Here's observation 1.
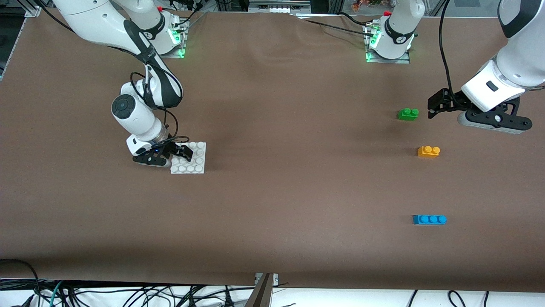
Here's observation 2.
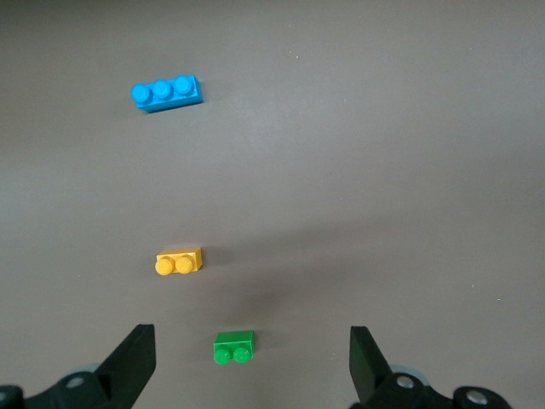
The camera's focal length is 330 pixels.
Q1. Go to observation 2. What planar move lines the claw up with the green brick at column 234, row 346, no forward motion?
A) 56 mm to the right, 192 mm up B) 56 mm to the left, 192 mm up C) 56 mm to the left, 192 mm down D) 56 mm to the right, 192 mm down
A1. C

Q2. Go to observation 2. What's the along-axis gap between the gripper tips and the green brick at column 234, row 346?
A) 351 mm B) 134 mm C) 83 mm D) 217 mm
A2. A

